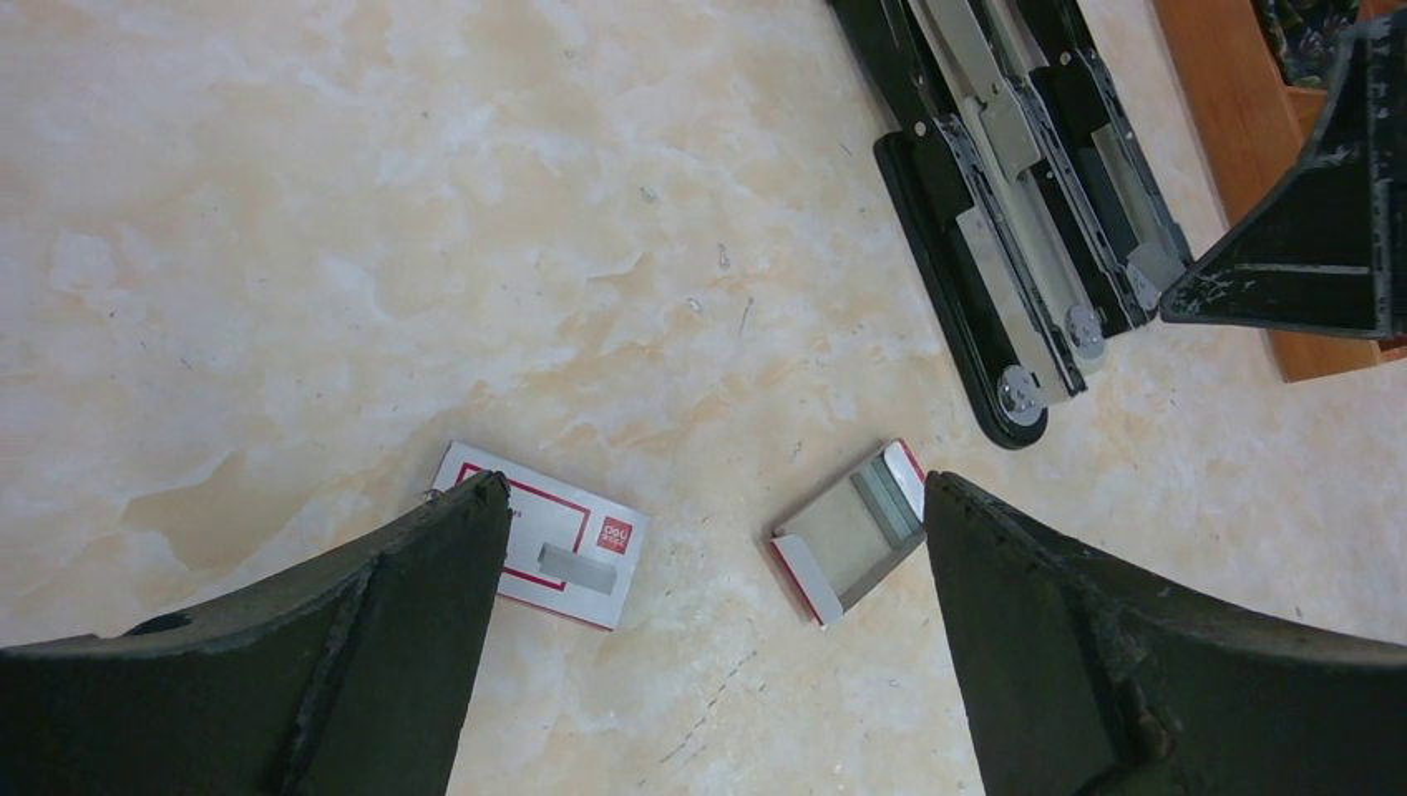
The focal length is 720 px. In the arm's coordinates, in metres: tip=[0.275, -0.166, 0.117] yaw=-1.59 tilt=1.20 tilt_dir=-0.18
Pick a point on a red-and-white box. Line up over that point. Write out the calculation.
Red-and-white box: at (578, 534)
Going straight down, the gripper lands at: (601, 536)
Gap right in the picture ≈ -0.008 m
Gap up in the picture ≈ 0.001 m
Picture right, in the arm's axes = (cos(yaw), sin(yaw)) = (cos(-1.59), sin(-1.59)) = (-0.019, -1.000)
Picture up, in the arm's axes = (-sin(yaw), cos(yaw)) = (1.000, -0.019)
Move = gap right × picture right + gap up × picture up = -0.008 × (-0.019, -1.000) + 0.001 × (1.000, -0.019) = (0.001, 0.008) m
Target = tip + move = (0.275, -0.166) + (0.001, 0.008) = (0.276, -0.158) m
Length of the move = √(0.001² + 0.008²) = 0.008 m
Lined up already (within 0.02 m)? 0.008 < 0.02, so yes
